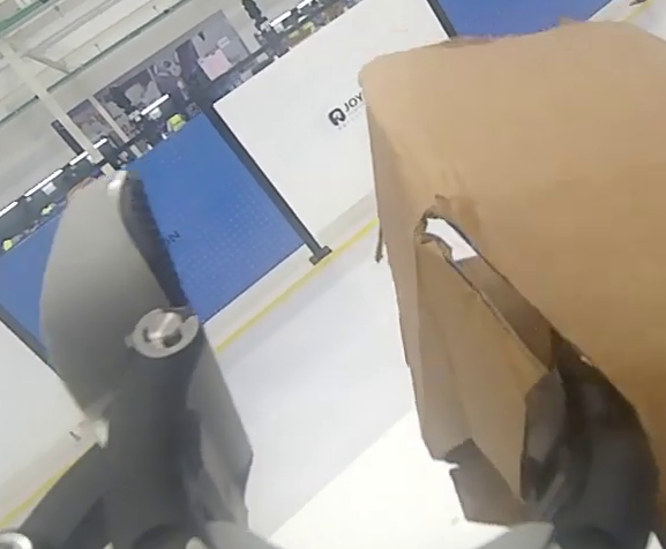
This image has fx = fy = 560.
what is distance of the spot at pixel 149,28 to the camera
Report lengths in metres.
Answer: 5.183
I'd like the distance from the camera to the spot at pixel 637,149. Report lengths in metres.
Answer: 0.089
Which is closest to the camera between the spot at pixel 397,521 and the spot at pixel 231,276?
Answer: spot at pixel 397,521
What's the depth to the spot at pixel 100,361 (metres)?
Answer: 0.096
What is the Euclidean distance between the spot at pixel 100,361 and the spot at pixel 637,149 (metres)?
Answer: 0.097
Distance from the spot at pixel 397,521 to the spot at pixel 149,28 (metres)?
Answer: 5.565
